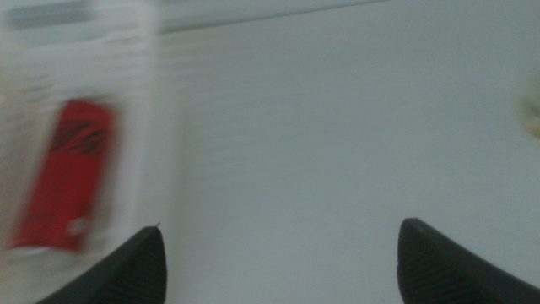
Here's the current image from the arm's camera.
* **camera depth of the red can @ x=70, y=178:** 35 cm
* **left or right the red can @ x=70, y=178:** Left
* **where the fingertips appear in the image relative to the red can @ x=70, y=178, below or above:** Below
